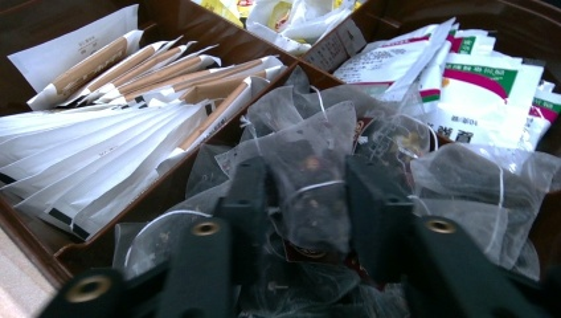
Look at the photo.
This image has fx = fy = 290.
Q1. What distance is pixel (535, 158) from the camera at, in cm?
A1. 11.2 cm

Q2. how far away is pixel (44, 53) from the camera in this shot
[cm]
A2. 14.3 cm

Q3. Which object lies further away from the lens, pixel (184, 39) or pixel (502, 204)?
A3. Pixel (184, 39)

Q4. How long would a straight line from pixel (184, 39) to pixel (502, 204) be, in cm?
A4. 18.4 cm

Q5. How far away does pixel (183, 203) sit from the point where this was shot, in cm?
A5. 11.4 cm

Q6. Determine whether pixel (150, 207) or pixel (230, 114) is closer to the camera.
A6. Pixel (150, 207)

